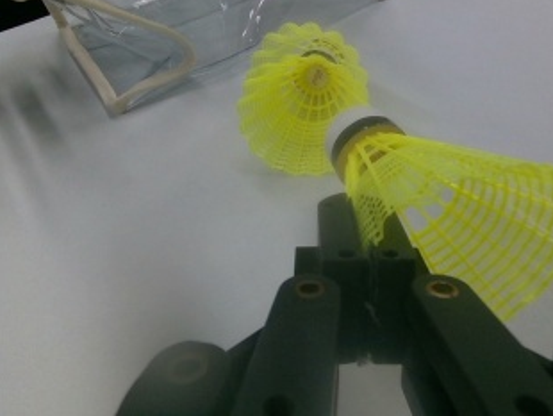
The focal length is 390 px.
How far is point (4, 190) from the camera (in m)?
0.237
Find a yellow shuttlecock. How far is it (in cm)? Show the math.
Position in the image: (305, 83)
Endpoints: (280, 169), (325, 32)
Apparent size = sqrt((325 - 280)^2 + (169 - 32)^2) = 144 px
Real size ≈ 7.3 cm
Distance = focal length * real size / apparent size = 390 * 7.3 / 144 = 19.8 cm
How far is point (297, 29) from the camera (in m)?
0.193
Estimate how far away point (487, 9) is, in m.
0.295
